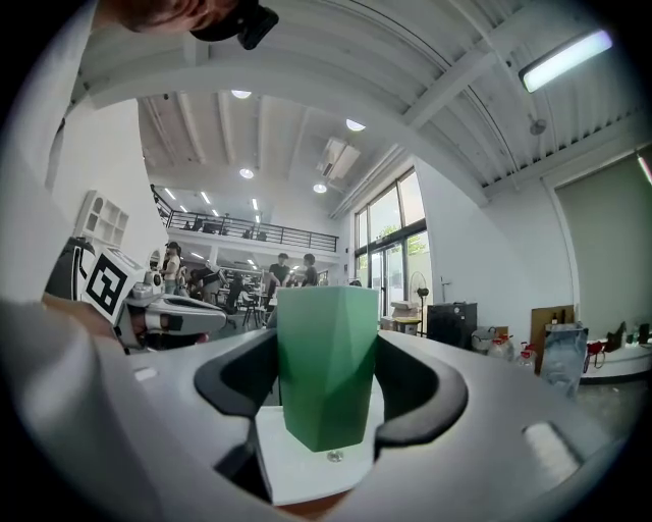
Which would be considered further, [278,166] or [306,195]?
[306,195]

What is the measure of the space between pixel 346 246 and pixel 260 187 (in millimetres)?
4745

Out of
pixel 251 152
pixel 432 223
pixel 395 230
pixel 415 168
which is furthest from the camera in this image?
pixel 251 152

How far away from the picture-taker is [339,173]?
5.112m

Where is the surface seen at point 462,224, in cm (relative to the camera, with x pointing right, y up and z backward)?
(234.1, 56.2, -220.7)

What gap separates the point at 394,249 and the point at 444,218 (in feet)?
5.778

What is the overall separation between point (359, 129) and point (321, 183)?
3.546 metres

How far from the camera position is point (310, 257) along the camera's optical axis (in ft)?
10.403

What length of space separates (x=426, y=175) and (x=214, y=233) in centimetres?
746.6

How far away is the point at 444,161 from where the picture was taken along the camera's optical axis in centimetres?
130.7

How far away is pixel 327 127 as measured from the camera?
4.115 meters

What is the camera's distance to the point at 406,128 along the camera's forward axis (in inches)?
42.15

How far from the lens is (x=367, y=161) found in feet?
16.975

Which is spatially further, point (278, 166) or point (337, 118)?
point (278, 166)

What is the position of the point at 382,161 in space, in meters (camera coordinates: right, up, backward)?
(1.553, 2.813, -4.007)

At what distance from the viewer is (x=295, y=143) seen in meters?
4.714

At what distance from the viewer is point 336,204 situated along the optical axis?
7.451 m
